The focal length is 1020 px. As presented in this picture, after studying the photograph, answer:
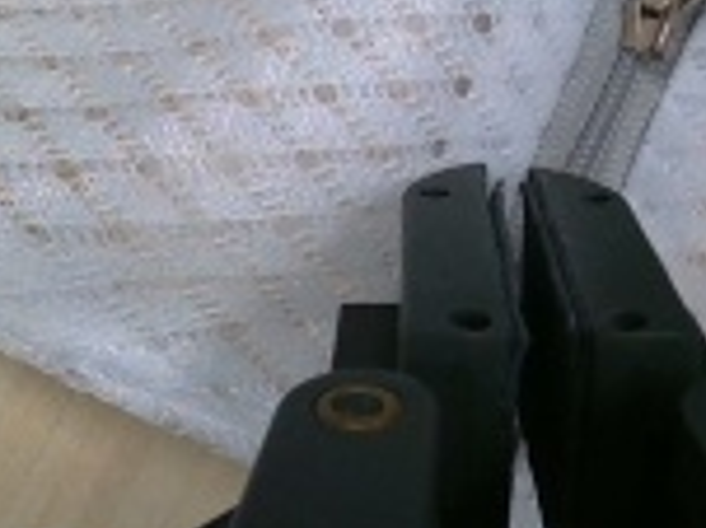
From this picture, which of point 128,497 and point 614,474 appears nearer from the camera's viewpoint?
point 614,474

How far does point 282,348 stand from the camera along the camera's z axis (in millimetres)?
107

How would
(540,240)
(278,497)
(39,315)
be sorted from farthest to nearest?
(39,315)
(540,240)
(278,497)

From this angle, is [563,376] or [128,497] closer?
[563,376]

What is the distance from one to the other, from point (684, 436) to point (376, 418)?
0.73 inches

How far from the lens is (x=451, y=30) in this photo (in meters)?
0.108

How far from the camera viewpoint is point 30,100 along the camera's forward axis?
0.343 feet

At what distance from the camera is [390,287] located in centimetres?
10.4

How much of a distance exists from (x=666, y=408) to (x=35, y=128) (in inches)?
2.73

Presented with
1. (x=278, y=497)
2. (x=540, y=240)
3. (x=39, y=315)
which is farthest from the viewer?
(x=39, y=315)

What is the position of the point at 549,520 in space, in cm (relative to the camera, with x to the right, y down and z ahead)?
(1.5, 1.9, 7.6)

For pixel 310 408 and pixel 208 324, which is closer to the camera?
pixel 310 408

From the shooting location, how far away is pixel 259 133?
0.107 metres

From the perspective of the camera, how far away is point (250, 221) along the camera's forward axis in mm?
107

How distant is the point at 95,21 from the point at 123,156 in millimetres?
14

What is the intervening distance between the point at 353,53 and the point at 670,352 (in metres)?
0.056

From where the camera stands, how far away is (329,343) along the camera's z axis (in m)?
0.106

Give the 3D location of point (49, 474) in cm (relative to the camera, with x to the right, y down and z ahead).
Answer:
(-3.0, 2.1, 10.4)

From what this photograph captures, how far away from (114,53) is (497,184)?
42mm

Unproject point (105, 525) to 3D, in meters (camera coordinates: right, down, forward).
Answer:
(-0.025, 0.026, 0.105)

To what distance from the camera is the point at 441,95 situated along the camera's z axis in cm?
10.7

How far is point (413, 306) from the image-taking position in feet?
0.230

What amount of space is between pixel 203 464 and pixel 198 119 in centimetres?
3.6
